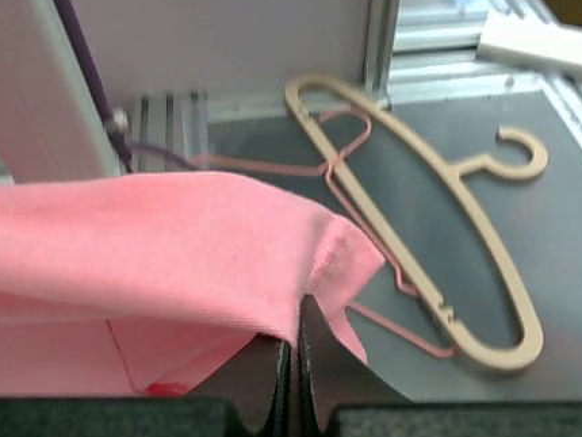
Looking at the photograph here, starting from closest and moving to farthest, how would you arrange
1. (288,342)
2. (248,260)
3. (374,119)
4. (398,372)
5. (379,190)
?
(288,342)
(248,260)
(398,372)
(379,190)
(374,119)

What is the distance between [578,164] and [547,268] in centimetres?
15.3

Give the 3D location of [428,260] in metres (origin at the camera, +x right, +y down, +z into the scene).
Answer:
(0.127, 0.039, 0.487)

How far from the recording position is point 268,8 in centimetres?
58.9

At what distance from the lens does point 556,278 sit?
47.2 centimetres

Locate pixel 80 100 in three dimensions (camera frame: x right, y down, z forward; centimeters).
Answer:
(-10.6, -5.9, 27.1)

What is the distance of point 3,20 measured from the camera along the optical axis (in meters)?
0.229

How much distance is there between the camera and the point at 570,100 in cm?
63.0

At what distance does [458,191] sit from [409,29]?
27.9 centimetres

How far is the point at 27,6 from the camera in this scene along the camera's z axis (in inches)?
8.90

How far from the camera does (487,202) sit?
0.532 metres

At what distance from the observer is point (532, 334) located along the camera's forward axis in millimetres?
425

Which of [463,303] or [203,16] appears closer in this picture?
[463,303]

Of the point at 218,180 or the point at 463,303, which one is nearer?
the point at 218,180

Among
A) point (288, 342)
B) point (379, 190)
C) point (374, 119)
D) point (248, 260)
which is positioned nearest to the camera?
point (288, 342)

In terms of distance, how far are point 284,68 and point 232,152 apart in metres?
0.136

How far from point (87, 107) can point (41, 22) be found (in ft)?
0.170

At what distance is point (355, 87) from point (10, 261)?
1.895 ft

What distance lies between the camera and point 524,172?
551mm

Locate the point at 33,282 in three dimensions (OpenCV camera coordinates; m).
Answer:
(-0.063, 0.016, 0.130)

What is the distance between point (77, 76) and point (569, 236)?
0.450 m

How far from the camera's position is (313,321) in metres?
0.121

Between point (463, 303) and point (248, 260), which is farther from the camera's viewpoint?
point (463, 303)
